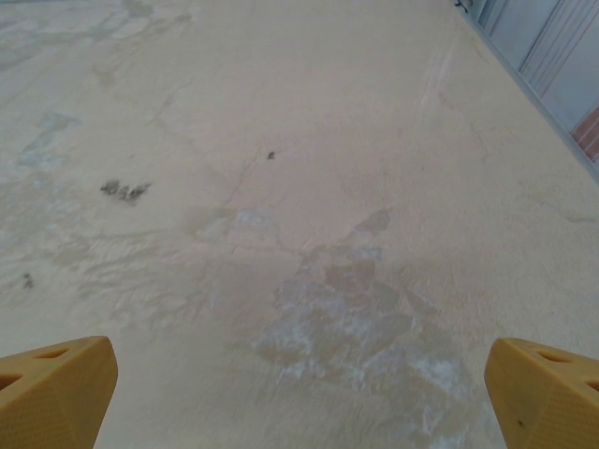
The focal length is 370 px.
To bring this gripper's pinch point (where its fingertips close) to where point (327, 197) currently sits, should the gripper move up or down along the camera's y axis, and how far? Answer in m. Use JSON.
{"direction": "up", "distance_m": 0.050}

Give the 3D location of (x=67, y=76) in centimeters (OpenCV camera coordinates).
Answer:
(-19.3, -12.3, 30.7)

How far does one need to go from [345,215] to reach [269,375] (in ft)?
0.344

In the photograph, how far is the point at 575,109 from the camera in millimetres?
339

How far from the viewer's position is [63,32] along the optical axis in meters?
0.346

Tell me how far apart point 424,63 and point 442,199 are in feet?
0.515

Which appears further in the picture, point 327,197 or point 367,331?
point 327,197

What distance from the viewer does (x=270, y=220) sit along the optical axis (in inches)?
8.96

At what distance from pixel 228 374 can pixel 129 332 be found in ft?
0.184

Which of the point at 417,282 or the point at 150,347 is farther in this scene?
the point at 417,282

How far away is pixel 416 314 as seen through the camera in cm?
19.5

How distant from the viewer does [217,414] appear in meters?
0.166

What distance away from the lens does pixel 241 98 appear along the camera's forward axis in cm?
29.5

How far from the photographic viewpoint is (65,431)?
0.253 ft

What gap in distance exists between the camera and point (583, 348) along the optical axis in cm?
18.6

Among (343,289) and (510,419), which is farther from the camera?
(343,289)

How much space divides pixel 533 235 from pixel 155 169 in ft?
0.808

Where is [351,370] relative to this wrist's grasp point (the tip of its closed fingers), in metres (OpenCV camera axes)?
(0.026, 0.038, 0.085)

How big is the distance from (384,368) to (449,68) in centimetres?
27.0

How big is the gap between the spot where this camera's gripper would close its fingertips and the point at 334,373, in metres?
0.094

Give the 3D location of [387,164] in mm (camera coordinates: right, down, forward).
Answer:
(63, -40, 257)

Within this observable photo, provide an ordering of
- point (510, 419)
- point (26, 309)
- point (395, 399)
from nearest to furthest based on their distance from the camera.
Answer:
point (510, 419) → point (395, 399) → point (26, 309)

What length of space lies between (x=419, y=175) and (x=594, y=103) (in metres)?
0.203

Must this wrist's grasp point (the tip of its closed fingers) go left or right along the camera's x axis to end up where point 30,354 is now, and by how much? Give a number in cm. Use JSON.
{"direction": "left", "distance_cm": 6.0}

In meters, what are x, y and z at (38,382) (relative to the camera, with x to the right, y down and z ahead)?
(-0.049, 0.030, 0.069)

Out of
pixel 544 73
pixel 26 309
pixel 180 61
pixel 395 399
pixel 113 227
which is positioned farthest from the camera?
pixel 544 73

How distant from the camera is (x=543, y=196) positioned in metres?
0.243
